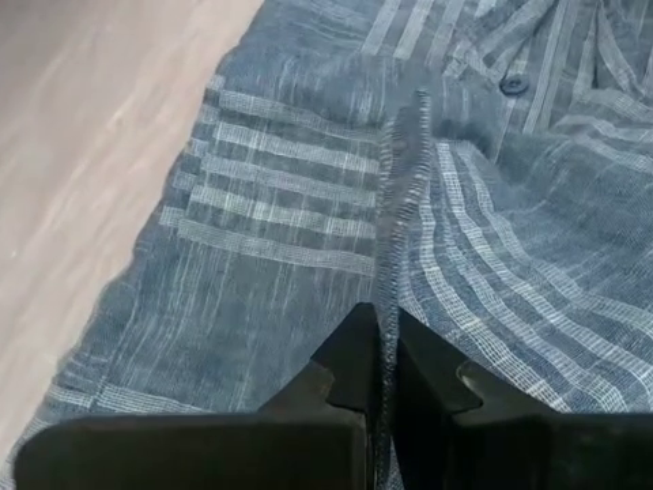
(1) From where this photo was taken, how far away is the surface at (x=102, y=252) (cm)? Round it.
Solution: Approximately 20 cm.
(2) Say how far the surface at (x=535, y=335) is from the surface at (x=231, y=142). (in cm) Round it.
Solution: About 14 cm apart.
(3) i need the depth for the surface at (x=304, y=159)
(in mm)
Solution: 199 mm.
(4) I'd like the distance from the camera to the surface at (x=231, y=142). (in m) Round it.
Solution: 0.20 m or so.
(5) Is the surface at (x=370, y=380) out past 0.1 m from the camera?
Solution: no
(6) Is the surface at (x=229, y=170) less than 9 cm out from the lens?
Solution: no
